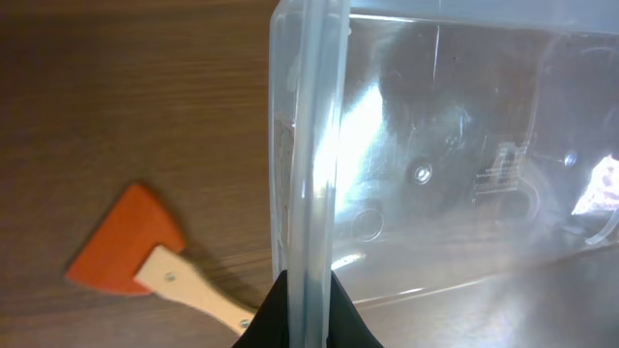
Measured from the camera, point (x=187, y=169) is 11 inches away.
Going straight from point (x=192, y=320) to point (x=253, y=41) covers 10 inches.
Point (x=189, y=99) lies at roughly 11 inches from the camera.
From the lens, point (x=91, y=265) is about 11 inches away.
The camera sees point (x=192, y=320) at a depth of 11 inches.
